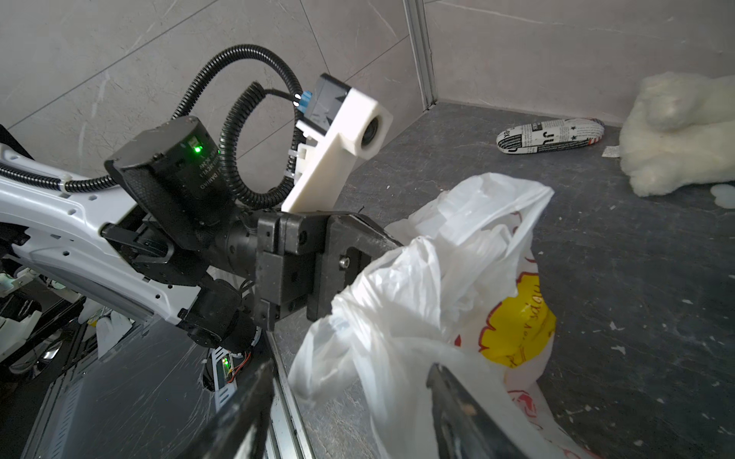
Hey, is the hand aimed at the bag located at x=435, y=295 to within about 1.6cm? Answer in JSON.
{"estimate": false}
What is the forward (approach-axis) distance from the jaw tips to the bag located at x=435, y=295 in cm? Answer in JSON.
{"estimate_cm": 2.7}
